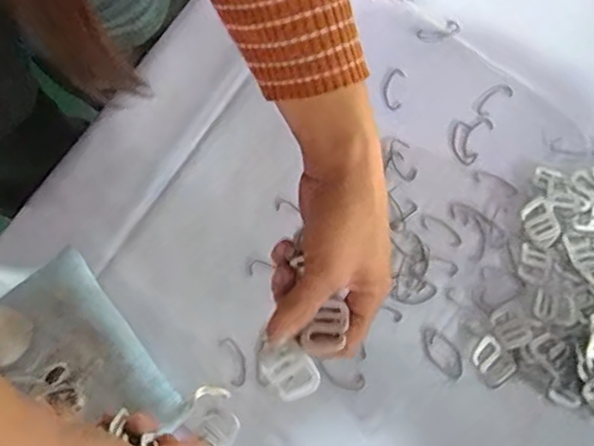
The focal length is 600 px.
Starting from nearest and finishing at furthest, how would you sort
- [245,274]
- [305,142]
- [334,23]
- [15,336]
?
1. [334,23]
2. [305,142]
3. [15,336]
4. [245,274]

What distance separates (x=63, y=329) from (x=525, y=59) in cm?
45.2

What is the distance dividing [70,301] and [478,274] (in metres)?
0.326

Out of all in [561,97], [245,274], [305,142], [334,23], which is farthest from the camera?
[561,97]

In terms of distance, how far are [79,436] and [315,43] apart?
9.78 inches

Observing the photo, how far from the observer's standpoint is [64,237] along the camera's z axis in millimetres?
493

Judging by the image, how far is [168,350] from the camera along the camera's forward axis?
18.64 inches

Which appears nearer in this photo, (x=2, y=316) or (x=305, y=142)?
(x=305, y=142)

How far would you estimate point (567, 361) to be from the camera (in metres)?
0.479

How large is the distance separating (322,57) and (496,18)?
0.320m

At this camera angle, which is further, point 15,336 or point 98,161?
point 98,161

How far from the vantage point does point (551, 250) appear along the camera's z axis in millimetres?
506

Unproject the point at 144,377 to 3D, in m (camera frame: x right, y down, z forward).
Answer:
(-0.115, 0.116, 0.443)

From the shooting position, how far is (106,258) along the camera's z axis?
1.622 ft

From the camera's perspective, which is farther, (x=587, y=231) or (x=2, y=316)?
(x=587, y=231)

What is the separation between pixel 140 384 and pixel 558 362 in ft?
1.059

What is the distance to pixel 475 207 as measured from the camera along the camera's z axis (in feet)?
1.684

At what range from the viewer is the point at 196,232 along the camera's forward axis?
0.499 metres

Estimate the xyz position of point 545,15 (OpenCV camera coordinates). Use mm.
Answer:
(225, -188, 557)

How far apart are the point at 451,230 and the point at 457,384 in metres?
0.124

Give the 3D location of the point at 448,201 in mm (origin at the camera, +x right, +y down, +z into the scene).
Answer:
(127, -18, 511)

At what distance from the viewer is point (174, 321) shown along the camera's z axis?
0.481m

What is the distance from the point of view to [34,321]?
1.447 ft
